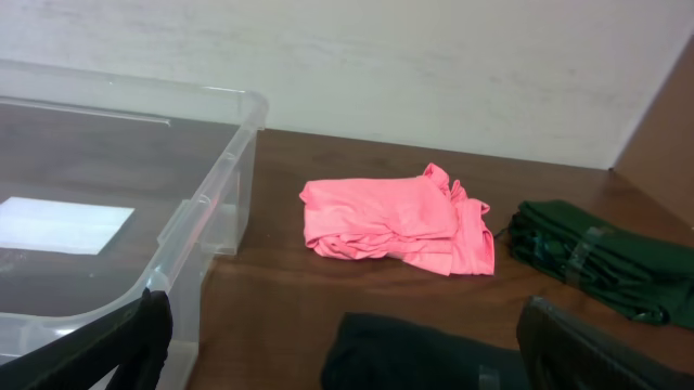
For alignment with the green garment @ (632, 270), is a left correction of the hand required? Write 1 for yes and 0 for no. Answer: 0
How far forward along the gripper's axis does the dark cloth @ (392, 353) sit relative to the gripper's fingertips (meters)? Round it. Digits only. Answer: 0.11
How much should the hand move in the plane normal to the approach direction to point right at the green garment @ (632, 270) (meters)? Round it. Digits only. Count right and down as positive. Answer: 0.27, 0.13
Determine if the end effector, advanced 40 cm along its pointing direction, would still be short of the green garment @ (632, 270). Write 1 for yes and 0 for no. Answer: 0
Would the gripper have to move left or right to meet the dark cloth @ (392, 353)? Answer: right
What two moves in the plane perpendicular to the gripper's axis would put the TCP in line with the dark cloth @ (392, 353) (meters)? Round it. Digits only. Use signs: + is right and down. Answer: 0.03, 0.13
